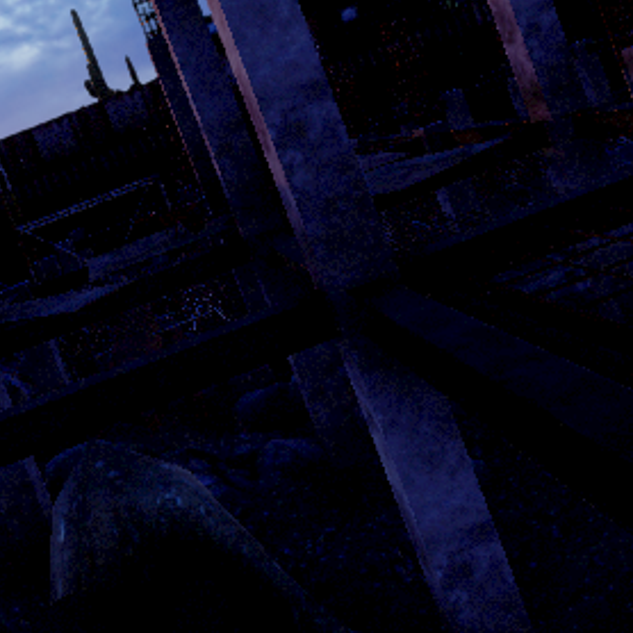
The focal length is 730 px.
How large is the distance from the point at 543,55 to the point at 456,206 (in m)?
5.68

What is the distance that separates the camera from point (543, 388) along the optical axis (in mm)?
3653

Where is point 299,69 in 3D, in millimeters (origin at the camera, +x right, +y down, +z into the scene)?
(-135, -2038, 5863)

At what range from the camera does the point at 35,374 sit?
613 inches

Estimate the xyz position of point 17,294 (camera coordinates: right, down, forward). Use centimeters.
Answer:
(-642, -43, 1490)

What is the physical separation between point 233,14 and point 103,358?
21404mm

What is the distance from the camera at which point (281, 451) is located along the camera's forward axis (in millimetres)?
13314

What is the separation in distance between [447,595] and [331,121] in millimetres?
4145

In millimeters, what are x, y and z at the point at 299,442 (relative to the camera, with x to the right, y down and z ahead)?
(-415, 2169, 13847)

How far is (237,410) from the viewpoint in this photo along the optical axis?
16.8 metres

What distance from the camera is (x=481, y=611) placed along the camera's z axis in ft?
23.5

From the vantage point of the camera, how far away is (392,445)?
668 centimetres

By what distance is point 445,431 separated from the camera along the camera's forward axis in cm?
677

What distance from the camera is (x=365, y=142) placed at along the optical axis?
21.4 metres

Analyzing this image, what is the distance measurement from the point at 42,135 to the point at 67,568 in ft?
101

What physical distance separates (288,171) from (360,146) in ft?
52.0

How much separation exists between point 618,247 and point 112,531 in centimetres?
880

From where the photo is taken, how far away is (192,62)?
10333 mm
